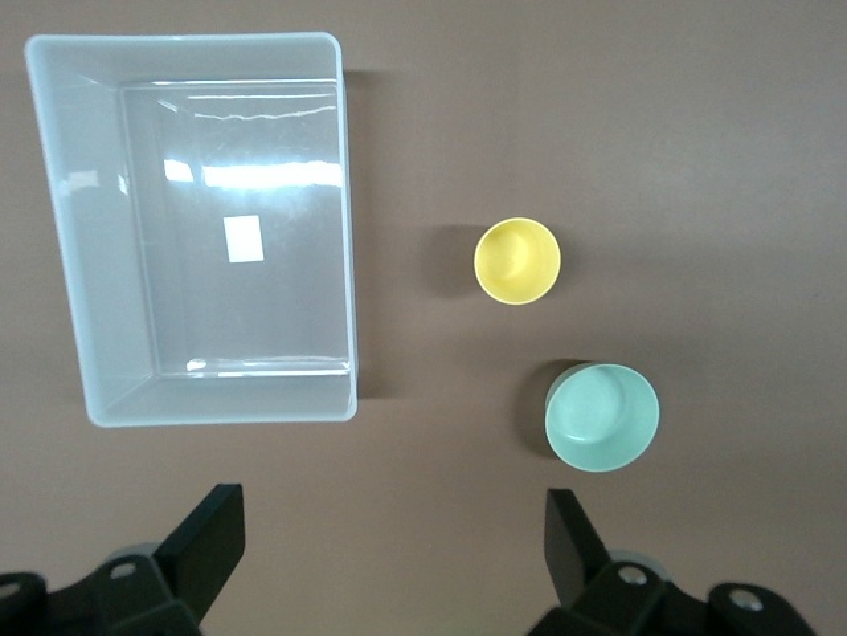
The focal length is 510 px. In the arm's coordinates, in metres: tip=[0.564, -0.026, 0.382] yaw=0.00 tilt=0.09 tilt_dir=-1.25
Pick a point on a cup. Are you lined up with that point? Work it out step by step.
Cup: at (516, 257)
Going straight down, the gripper lands at: (407, 318)
Gap right in the image ≈ 0.115 m
Gap up in the image ≈ 0.062 m
Image right, in the arm's axes = (cos(yaw), sin(yaw)) = (cos(0.00), sin(0.00)) = (1.000, 0.000)
Image up, in the arm's axes = (-sin(yaw), cos(yaw)) = (0.000, 1.000)
Move = gap right × image right + gap up × image up = 0.115 × (1.000, 0.000) + 0.062 × (0.000, 1.000) = (0.115, 0.062) m
New position = tip + move = (0.564, -0.026) + (0.115, 0.062) = (0.679, 0.036) m
Length of the move = √(0.115² + 0.062²) = 0.131 m
Lined up (within 0.02 m)? 0.131 ≥ 0.02, so no
